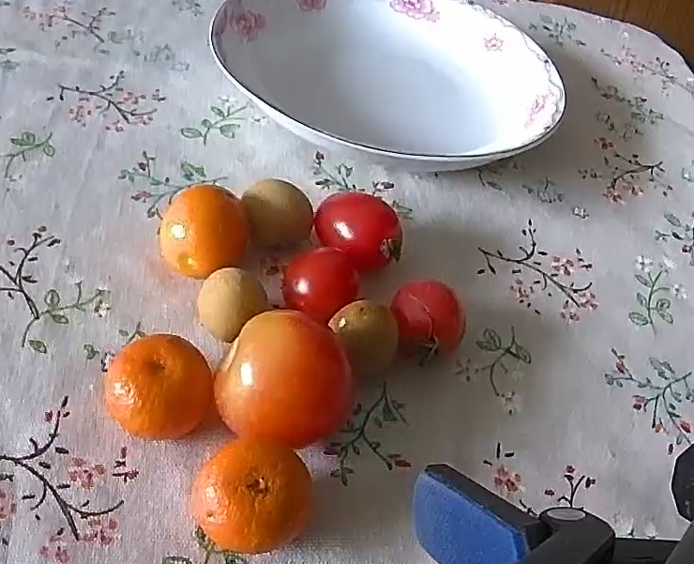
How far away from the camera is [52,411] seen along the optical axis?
0.210 meters

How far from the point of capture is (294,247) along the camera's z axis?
0.923 feet

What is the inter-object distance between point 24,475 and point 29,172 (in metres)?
0.145

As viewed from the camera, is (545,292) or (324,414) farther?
(545,292)

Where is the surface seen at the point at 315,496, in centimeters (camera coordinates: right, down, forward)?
(-0.8, 6.7, 21.2)

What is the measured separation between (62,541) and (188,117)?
21.5 centimetres

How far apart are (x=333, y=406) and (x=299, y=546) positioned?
43 millimetres

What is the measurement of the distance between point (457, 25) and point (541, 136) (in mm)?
127

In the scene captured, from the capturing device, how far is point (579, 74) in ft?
1.407

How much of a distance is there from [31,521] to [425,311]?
0.483 feet

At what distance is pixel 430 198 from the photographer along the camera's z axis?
0.320 metres

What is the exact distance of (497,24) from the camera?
38.9 centimetres

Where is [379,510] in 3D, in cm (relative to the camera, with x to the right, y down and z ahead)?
(1.2, 7.1, 21.3)

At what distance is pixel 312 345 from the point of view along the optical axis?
0.663 ft

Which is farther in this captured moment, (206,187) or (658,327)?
(658,327)

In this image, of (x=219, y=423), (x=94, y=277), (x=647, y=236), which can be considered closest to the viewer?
(x=219, y=423)

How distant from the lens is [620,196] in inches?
13.71

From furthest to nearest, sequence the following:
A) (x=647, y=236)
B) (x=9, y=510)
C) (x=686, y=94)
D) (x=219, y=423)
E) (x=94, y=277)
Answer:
(x=686, y=94)
(x=647, y=236)
(x=94, y=277)
(x=219, y=423)
(x=9, y=510)

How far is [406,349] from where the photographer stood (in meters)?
0.257

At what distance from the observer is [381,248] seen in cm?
26.4

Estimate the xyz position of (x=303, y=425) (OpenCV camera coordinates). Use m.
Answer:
(-0.012, 0.041, 0.200)

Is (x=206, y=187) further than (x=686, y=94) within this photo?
No
